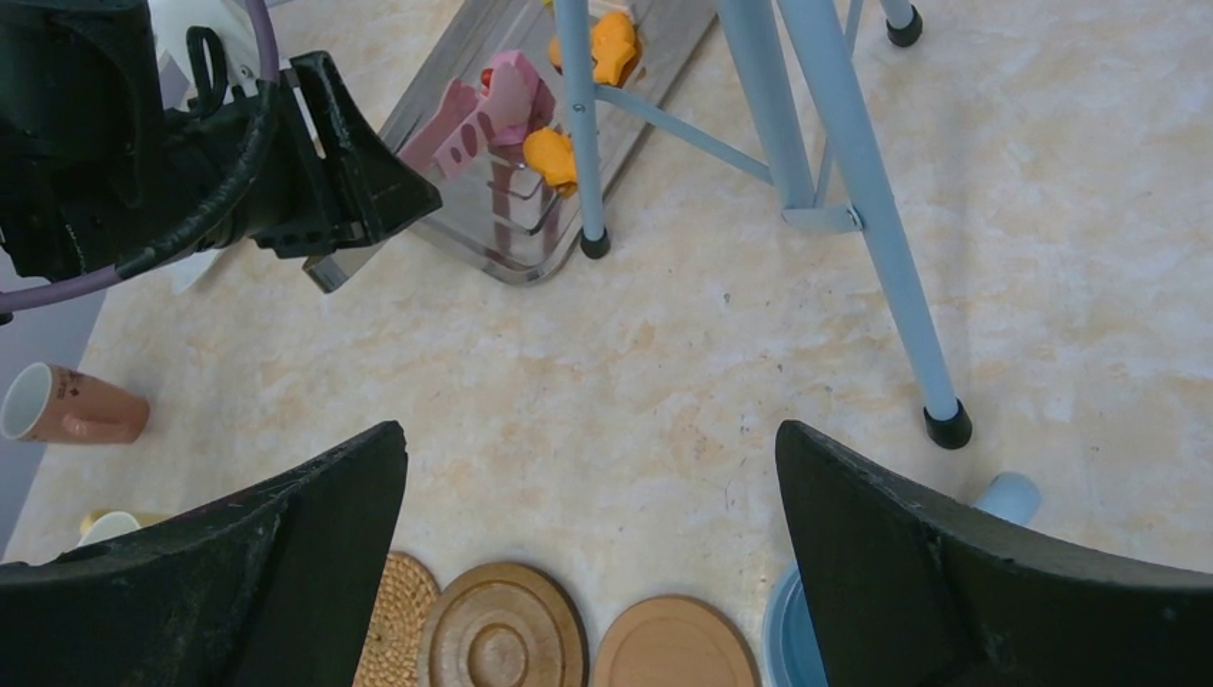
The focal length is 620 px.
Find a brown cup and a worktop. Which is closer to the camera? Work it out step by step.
Brown cup: at (72, 408), depth ≈ 53.0 cm
Worktop: at (685, 374), depth ≈ 37.9 cm
Comparison: 37.9 < 53.0
Closer: worktop
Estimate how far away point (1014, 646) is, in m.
0.065
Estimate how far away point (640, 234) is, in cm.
42.5
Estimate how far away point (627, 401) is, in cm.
39.0
